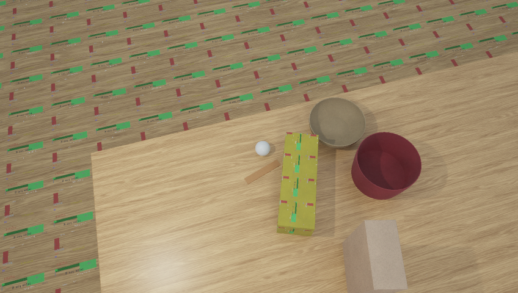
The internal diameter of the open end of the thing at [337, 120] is 15.8 cm.
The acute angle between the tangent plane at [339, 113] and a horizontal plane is 34 deg.
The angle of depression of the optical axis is 64 deg.
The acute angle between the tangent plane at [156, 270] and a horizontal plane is 0 deg.
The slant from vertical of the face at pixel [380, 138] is 4 deg.
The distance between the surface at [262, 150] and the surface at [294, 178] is 13.7 cm.
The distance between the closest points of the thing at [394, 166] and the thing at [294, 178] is 9.8 cm.
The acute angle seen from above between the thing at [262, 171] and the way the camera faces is 59 deg.
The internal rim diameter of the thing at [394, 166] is 16.2 cm.
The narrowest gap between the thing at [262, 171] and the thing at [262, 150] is 2.6 cm.
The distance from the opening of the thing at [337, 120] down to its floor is 4.8 cm.
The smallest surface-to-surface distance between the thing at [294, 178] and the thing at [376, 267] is 8.2 cm.
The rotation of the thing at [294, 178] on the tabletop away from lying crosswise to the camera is 84 deg.
